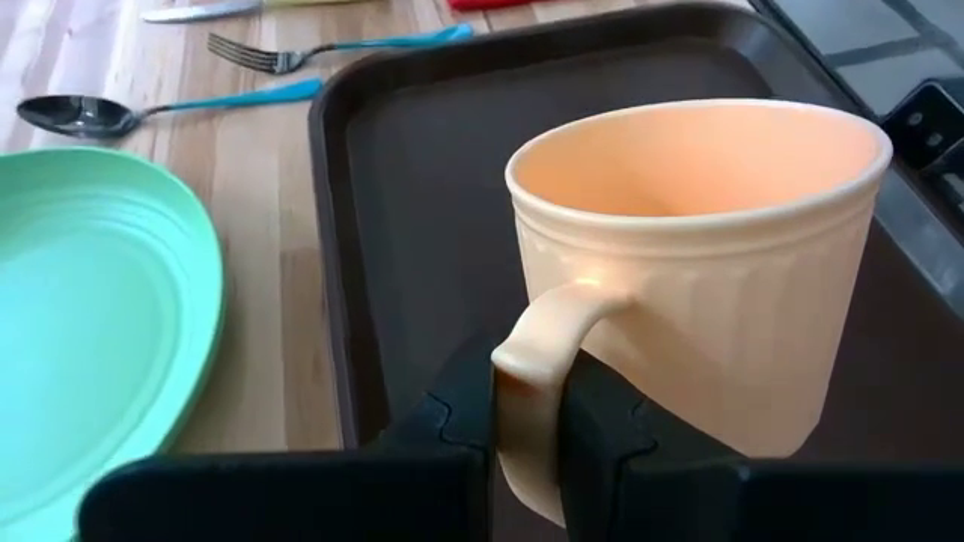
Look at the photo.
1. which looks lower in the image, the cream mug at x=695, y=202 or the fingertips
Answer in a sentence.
In the image, the fingertips appear lower than the cream mug at x=695, y=202.
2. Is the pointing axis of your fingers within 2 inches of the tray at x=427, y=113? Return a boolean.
false
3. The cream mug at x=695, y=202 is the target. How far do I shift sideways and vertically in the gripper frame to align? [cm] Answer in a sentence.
The in-plane displacement from the gripper axis to the cream mug at x=695, y=202 amounts to 5.9 centimeters right and 2.3 centimeters up.
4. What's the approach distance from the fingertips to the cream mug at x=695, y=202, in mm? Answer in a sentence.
The forward offset of the cream mug at x=695, y=202 from the gripper's fingertips along the gripper's pointing direction is 62 millimeters.
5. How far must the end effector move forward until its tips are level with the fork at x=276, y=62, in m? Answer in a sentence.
Projected onto the approach axis, the distance from the fingertips to the fork at x=276, y=62 comes to 0.334 meters.
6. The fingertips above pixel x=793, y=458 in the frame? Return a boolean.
True.
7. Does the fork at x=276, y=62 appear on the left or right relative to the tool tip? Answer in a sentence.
In the photo, the fork at x=276, y=62 is found to the left of the gripper.
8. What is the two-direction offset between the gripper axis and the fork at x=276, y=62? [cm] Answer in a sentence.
The alignment correction needed for the fork at x=276, y=62 in the gripper's own frame is 18.2 centimeters left and 8.4 centimeters up.
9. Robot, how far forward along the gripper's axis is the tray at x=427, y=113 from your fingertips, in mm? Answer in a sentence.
The gripper's remaining advance to be level with the tray at x=427, y=113 is 285 millimeters.
